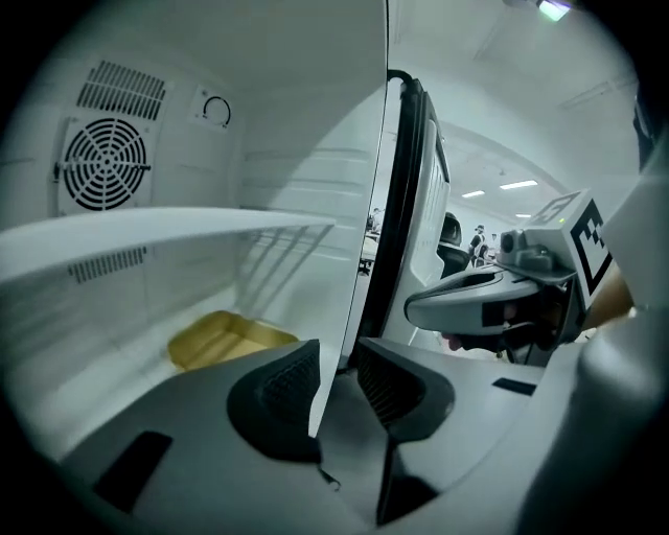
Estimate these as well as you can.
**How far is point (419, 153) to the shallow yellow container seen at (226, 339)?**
38.7cm.

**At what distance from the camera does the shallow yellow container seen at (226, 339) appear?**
21.2cm.

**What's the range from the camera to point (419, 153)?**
15.9cm.

